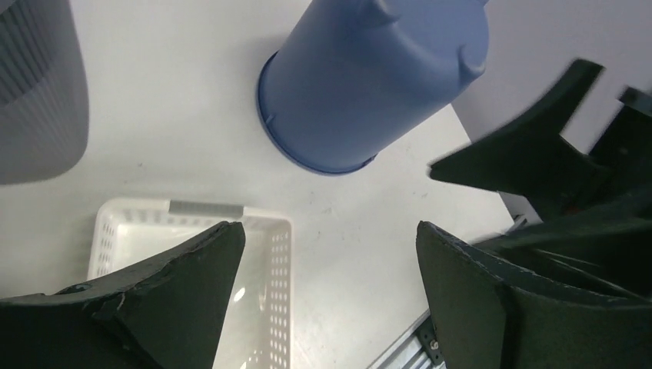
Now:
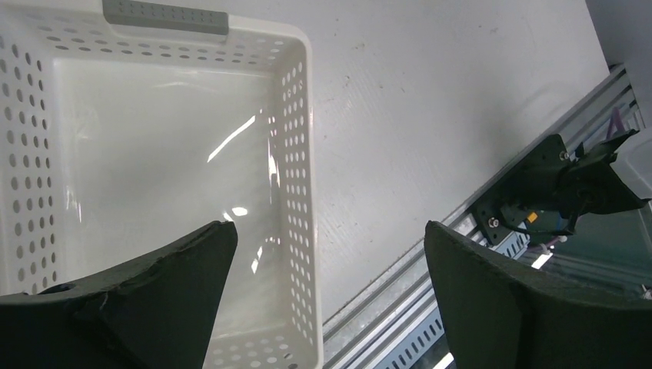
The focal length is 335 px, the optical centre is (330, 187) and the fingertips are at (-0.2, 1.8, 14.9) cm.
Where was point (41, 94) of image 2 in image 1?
[109, 251]
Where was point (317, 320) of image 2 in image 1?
out of view
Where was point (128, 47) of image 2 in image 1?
[172, 220]
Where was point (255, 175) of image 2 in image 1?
[248, 295]
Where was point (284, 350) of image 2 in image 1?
out of view
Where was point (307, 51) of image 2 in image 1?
[292, 227]
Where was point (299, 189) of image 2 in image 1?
[281, 308]
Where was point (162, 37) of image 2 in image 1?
[198, 216]
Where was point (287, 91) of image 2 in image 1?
[276, 247]
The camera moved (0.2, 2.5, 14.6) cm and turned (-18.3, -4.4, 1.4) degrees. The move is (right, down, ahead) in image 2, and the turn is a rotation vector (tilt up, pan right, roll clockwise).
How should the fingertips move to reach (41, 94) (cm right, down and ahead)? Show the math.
Match in image 1: (109, 251)
Lens distortion: small
Corrected for the turn = (109, 251) rotated by (18.3, 4.4, -1.4) degrees = (147, 147)
Shift in x = 147 − 41 = 106 px
Pixels from centre = 147 − 330 = -183 px
Depth = (focal length × move right − pixels from centre × move ahead) / shift = (335 × 0.2 − (-183) × 14.6) / 106 = (67 − (-2671.8)) / 106 = 2738.8 / 106 = 25.8 cm
Right of the camera ≈ -22.6 cm
Down from the camera ≈ -7.3 cm
Offset = (right, down, depth) − fingertips = (-22.6, -7.3, 25.8) − (-0.2, 1.8, 14.9) = (-22.4, -9.1, 10.9) cm
Between the fingers? no
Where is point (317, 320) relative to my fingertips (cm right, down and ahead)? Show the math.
Match in image 1: out of view, so can't triangulate
Depth ≈ 28.0 cm
Right of the camera = (x − centre x) × depth / focal length = (317 − 330) × 28.0 / 335 = -1.1 cm
Down from the camera = (y − centre y) × depth / focal length = (320 − 187) × 28.0 / 335 = 11.1 cm
Offset = (right, down, depth) − fingertips = (-1.1, 11.1, 28.0) − (-0.2, 1.8, 14.9) = (-0.9, 9.3, 13.1) cm
Between the fingers? no
